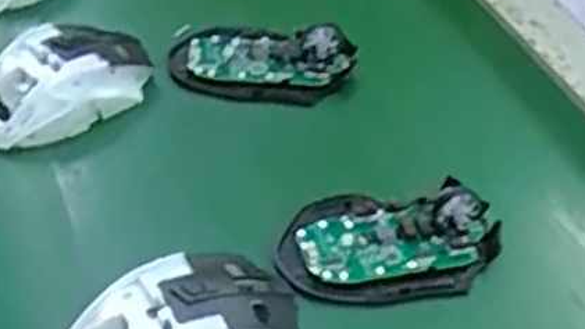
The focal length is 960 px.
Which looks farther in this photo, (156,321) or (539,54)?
(539,54)

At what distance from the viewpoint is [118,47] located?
1.937 feet

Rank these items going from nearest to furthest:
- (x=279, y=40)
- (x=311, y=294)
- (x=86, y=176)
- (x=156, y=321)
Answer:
(x=156, y=321)
(x=311, y=294)
(x=86, y=176)
(x=279, y=40)

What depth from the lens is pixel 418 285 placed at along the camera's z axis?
488 mm

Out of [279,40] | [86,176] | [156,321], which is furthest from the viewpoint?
[279,40]

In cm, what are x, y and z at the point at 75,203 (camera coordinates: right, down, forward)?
(-12.3, 2.2, 54.3)

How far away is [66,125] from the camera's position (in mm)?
558

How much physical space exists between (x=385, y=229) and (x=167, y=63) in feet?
0.632

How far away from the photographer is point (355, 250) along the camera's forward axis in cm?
49.6

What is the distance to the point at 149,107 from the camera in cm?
59.4

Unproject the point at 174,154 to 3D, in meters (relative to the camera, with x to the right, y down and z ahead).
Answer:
(-0.071, -0.006, 0.572)

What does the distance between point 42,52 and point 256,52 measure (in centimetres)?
13.4

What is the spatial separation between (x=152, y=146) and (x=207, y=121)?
0.123ft

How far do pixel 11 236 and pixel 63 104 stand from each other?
81 mm

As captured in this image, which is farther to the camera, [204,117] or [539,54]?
[539,54]

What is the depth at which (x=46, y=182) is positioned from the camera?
54.8 cm

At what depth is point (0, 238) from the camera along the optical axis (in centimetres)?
52.2

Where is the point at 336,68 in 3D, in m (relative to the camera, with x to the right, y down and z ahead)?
(0.028, -0.061, 0.613)

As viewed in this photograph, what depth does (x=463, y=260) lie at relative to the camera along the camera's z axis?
49.7 cm

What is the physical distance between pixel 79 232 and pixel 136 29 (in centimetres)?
16.2

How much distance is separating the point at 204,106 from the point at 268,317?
0.188 meters

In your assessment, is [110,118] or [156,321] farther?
[110,118]

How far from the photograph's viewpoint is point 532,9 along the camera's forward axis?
2.288 feet
